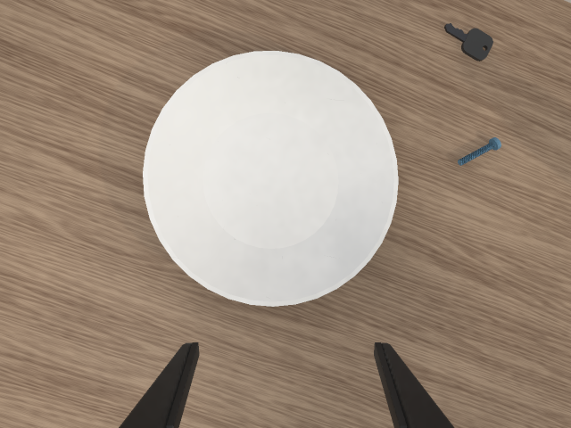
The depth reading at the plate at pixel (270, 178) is 33.3 cm.
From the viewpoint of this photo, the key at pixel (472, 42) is 35.7 cm away.
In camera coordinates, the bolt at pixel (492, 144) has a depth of 35.2 cm.
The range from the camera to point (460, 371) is 35.0 cm.
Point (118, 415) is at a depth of 31.8 cm.
